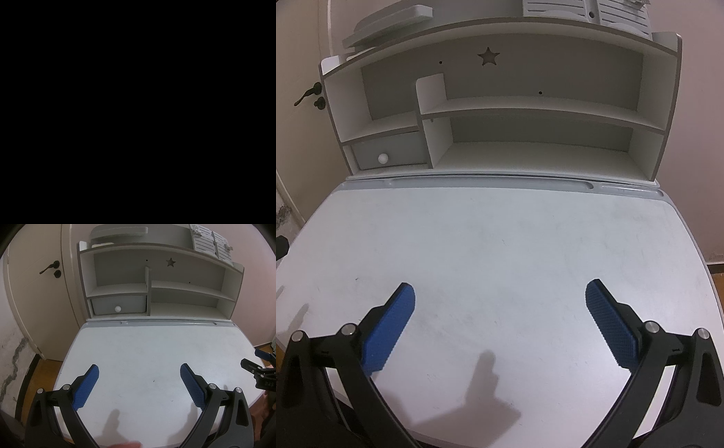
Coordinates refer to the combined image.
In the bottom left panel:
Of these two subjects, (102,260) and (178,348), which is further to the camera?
(102,260)

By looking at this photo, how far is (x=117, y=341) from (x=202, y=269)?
56.7 centimetres

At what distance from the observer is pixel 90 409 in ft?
0.567

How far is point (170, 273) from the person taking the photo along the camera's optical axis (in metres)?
0.445

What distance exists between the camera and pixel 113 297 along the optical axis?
15.61 inches

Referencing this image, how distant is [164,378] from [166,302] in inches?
16.88

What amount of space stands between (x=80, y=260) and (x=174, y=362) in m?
0.467

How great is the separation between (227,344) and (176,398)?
311 millimetres

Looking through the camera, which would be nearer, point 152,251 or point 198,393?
point 198,393

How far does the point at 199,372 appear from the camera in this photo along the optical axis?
23.8 centimetres

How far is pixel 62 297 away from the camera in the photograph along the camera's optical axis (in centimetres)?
51.9

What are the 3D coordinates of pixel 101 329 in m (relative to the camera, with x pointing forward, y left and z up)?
(0.380, 0.140, 0.025)

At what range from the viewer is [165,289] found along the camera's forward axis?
1.200 feet

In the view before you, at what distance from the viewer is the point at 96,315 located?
453 mm

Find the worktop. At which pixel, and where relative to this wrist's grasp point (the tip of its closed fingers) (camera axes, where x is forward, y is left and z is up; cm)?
(155,348), offset (17.9, -5.1, -0.2)

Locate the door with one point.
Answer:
[43,293]

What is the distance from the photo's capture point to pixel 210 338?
33.5 centimetres

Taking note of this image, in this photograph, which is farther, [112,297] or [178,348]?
[112,297]

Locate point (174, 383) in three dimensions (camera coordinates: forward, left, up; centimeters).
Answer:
(22.4, -8.5, -11.2)
